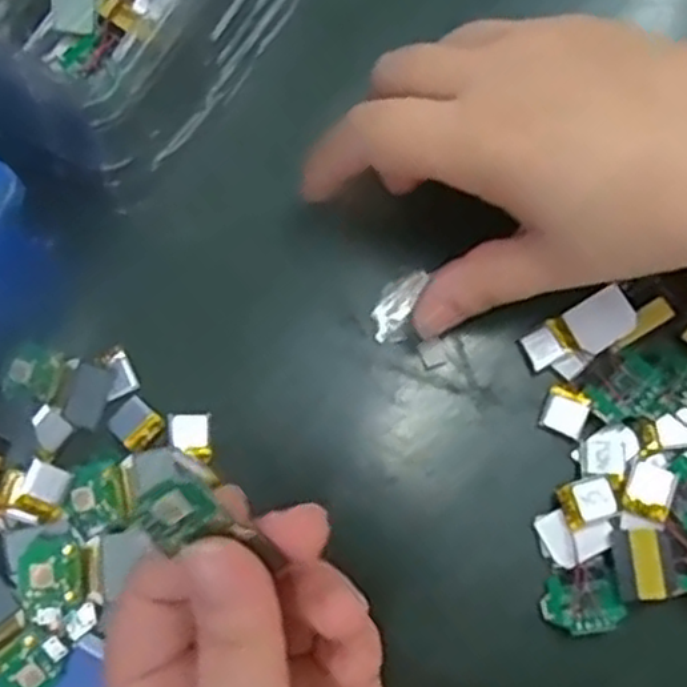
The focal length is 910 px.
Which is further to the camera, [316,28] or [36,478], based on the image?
[316,28]

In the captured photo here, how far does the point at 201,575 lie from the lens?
0.212 meters

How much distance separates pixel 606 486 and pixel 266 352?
0.126 m

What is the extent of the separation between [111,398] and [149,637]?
9.7 cm

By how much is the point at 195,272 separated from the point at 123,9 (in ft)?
0.308

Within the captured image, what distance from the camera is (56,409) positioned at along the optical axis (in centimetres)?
30.7

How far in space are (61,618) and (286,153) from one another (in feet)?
0.608

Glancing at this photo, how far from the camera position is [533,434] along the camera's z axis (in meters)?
0.316

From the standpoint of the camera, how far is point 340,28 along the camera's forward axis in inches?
14.20

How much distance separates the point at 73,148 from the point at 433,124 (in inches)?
4.58

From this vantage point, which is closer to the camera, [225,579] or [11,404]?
[225,579]

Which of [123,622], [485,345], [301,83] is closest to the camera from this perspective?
[123,622]

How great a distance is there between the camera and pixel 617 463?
12.04 inches

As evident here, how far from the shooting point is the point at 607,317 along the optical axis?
320 millimetres

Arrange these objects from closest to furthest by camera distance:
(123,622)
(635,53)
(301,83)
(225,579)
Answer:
(225,579) < (123,622) < (635,53) < (301,83)

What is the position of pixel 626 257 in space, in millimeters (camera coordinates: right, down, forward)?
(84, -26, 273)

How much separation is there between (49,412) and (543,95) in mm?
188

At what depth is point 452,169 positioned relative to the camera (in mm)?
277

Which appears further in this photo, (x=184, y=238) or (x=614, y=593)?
(x=184, y=238)

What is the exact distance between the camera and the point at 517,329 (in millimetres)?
322

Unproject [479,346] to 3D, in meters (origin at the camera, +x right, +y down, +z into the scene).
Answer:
(0.048, 0.001, 0.322)

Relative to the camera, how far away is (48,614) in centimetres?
28.5

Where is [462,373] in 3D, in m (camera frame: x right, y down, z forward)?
(0.042, 0.010, 0.320)
